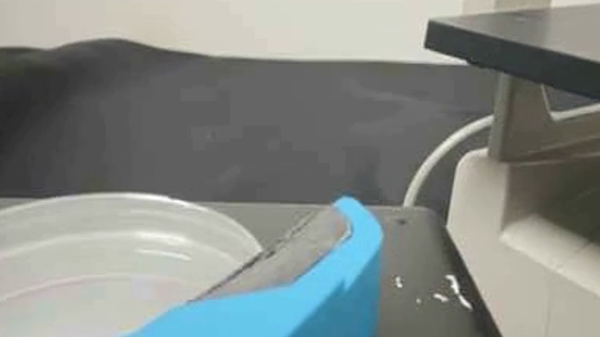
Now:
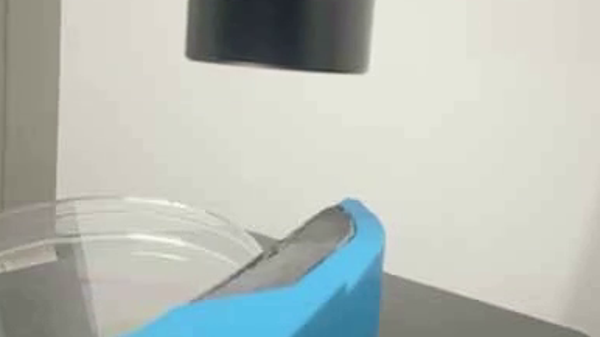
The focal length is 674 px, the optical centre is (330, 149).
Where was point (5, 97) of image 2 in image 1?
out of view
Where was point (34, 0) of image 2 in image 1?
out of view
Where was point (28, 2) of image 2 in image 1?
out of view
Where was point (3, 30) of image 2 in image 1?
out of view
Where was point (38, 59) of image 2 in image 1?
out of view
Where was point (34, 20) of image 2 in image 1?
out of view
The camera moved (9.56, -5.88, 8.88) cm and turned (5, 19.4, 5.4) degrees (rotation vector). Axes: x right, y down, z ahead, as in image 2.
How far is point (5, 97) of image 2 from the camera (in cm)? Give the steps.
In image 1: out of view, so can't triangulate
Estimated depth: about 26.4 cm
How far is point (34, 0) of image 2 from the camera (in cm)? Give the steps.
In image 1: out of view, so can't triangulate
Estimated depth: about 26.4 cm
